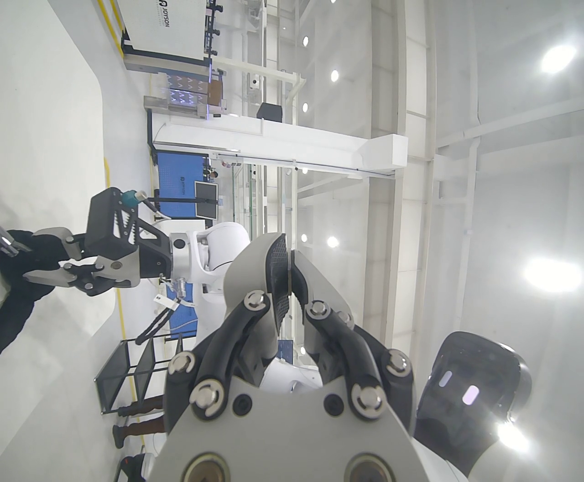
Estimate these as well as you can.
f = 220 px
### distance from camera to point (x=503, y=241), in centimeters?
Depth: 311.9 cm.

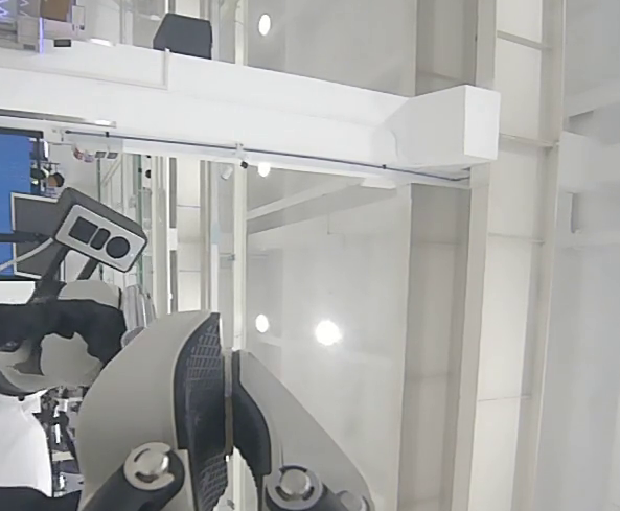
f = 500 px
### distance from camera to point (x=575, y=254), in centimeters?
Depth: 430.4 cm.

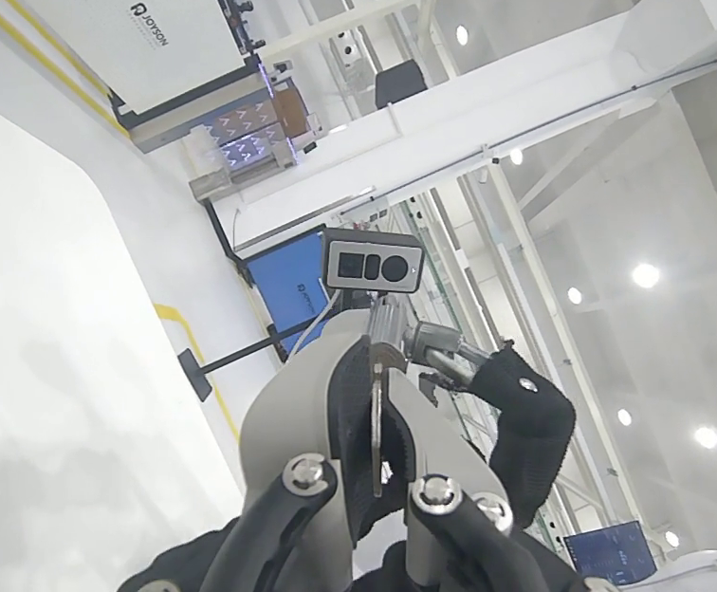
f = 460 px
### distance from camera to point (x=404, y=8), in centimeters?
Depth: 510.4 cm.

